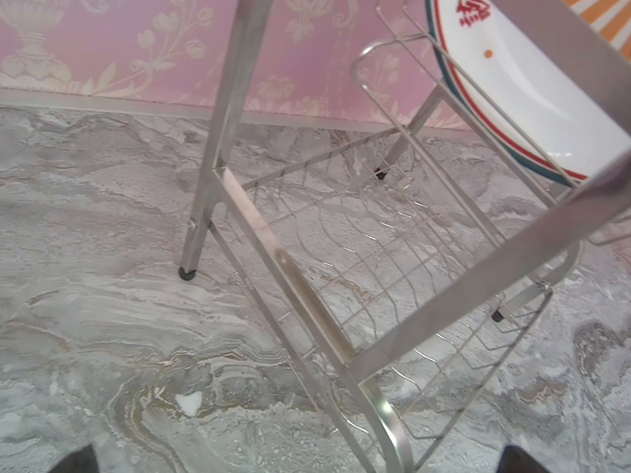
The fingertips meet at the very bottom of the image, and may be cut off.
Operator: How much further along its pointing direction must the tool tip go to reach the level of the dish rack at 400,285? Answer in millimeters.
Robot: Close to 349 mm.
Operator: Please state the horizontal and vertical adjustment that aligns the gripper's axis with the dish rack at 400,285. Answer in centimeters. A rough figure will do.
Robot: The gripper should go 12 cm right and 18 cm down.
